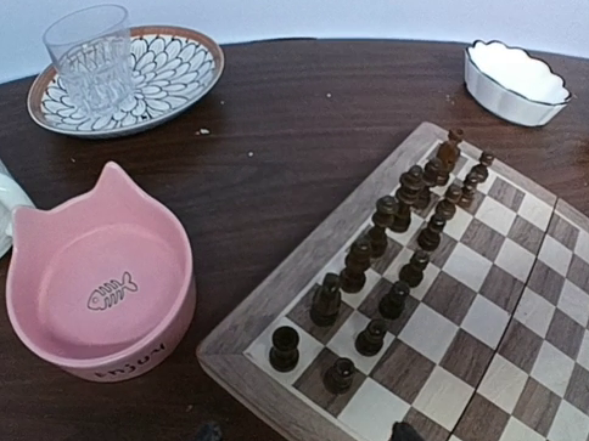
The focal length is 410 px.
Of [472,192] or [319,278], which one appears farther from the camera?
[472,192]

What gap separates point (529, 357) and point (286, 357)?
0.156 metres

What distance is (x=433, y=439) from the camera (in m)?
0.191

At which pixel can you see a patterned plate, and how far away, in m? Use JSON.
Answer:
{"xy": [177, 73], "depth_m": 0.418}

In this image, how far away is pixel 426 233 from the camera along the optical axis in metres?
0.267

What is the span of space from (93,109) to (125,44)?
7.3 centimetres

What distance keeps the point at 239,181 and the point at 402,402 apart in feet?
0.697

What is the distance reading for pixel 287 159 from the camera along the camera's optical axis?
13.94 inches

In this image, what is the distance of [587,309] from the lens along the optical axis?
0.805 feet

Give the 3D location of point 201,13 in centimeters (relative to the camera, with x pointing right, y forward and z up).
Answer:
(-11.9, 46.9, 26.4)

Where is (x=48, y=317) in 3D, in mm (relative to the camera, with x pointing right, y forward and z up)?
(-166, 237, -64)

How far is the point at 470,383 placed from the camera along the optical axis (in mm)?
212

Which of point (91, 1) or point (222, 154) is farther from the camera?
point (91, 1)

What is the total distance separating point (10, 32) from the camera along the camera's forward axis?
0.407 metres

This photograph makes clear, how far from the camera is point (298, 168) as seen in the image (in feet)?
1.138

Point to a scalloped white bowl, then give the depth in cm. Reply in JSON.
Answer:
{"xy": [515, 79], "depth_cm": 46.5}

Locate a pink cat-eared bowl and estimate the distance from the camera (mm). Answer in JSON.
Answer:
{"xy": [104, 280], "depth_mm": 258}

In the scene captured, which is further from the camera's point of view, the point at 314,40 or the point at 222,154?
the point at 314,40

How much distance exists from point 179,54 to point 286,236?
27.1cm

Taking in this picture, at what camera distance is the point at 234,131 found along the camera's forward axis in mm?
374

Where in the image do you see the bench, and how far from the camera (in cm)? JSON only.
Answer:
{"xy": [304, 109], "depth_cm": 40.2}

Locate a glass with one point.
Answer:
(91, 55)
